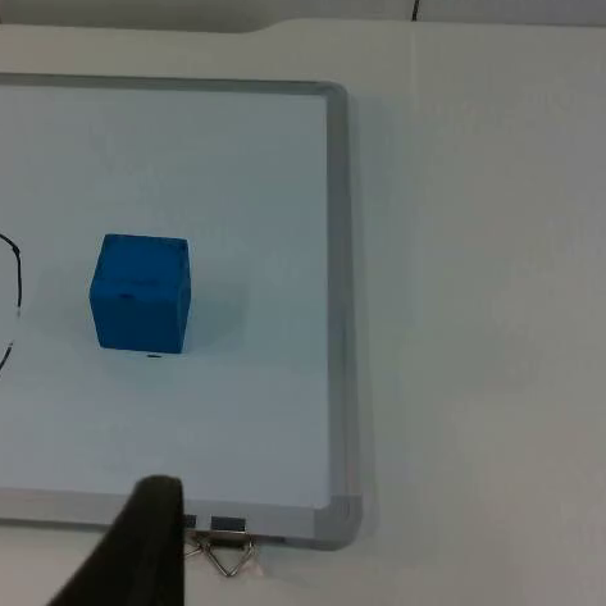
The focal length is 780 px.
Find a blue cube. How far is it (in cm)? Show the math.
Location: (139, 288)
Edges: (136, 350), (144, 235)
Span in the image = √((144 - 136)² + (350 - 235)²) = 115 px
Real span ≈ 6.8 cm
Distance = focal length · real span / span in the image = 780 · 6.8 / 115 = 46.1 cm
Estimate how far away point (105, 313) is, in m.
0.438
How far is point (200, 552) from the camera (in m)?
0.390
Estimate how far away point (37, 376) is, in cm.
45.6
